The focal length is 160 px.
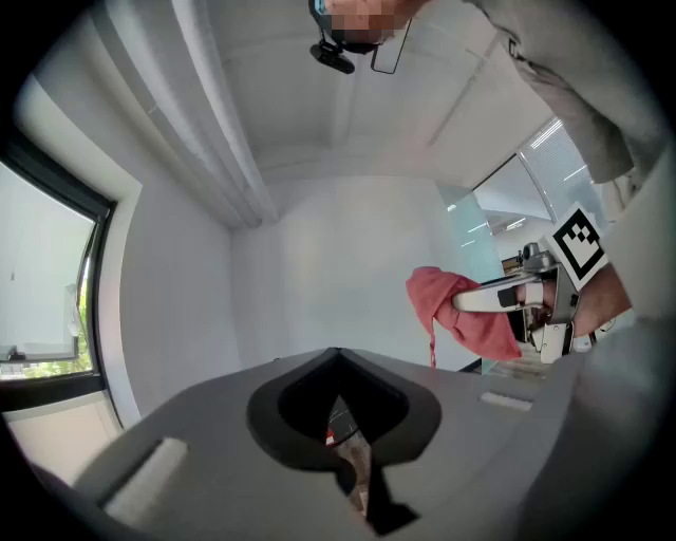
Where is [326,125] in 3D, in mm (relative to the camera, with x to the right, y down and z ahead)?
(-124, -1510, 1309)

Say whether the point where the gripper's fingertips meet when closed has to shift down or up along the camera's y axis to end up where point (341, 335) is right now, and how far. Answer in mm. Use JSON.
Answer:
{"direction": "down", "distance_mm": 488}

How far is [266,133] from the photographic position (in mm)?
1325

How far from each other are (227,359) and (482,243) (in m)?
2.819

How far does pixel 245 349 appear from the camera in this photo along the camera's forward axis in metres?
1.231

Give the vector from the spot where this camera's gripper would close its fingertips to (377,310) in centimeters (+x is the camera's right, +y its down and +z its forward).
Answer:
(32.2, 28.3, 120.8)

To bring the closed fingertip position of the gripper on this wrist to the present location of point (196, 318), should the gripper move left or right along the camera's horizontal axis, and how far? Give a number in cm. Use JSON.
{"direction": "left", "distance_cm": 90.7}

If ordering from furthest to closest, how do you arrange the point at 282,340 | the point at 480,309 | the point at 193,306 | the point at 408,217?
the point at 408,217, the point at 282,340, the point at 193,306, the point at 480,309

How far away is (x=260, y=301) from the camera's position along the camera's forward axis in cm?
130.1

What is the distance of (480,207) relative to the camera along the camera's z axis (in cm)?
161.1

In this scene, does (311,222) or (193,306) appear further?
(311,222)

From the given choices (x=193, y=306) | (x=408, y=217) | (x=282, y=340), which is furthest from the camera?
(x=408, y=217)

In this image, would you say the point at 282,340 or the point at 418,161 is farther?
the point at 418,161

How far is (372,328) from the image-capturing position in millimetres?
1294

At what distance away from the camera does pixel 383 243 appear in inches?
55.45

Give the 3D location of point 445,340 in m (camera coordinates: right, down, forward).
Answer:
(1.018, 0.672, 1.292)

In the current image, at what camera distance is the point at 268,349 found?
124.6cm

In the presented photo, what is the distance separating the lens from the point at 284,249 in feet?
4.495

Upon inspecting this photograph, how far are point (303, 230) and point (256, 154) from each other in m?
1.178

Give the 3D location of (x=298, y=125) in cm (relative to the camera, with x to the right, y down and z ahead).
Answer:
(-41.9, -151.0, 128.4)

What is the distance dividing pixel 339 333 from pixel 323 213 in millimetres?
1075

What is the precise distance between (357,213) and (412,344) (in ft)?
4.289

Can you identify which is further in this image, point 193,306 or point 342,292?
point 342,292

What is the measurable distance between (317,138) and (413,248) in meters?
1.558

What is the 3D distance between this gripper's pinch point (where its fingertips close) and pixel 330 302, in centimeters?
122.3

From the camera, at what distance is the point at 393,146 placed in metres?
1.431

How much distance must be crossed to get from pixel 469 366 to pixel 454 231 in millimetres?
1465
